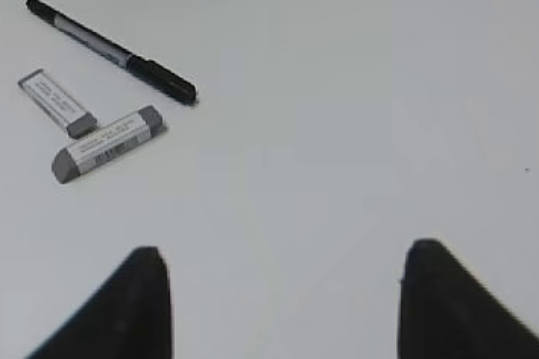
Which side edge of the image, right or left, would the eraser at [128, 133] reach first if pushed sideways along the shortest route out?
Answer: left
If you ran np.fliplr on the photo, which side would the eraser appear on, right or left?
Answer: right
